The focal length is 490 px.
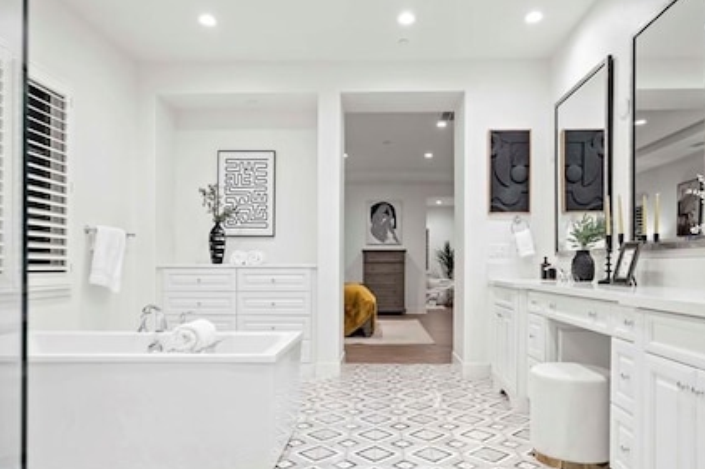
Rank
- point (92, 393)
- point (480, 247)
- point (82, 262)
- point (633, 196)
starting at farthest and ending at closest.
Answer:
point (480, 247) > point (82, 262) > point (633, 196) > point (92, 393)

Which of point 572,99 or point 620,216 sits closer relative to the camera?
point 620,216

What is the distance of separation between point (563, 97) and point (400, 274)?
6.10 m

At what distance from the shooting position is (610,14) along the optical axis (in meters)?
3.21

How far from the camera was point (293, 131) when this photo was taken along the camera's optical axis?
5.07 metres

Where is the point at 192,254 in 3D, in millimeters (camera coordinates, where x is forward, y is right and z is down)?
(4983, -1593, 214)

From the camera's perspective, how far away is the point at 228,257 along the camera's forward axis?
16.1 ft

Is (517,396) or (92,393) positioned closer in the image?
(92,393)

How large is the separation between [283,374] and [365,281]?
285 inches

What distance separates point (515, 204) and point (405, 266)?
5488mm

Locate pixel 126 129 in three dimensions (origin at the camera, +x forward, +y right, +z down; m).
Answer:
(4.34, -1.93, -0.88)

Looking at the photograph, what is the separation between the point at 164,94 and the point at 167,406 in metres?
3.26

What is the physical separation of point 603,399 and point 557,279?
1.70 metres

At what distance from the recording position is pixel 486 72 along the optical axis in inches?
173

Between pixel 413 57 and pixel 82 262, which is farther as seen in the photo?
pixel 413 57

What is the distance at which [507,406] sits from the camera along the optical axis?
3289mm

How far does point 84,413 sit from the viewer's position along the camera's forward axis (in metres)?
2.17

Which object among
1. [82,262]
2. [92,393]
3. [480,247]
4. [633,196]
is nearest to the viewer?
[92,393]

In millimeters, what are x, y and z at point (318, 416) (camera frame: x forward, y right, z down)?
(3111, -218, 1184)

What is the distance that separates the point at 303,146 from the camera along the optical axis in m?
5.06

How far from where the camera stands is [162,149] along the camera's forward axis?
4726 mm

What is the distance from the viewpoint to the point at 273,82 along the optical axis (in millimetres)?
4510

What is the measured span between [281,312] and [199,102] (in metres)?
2.17
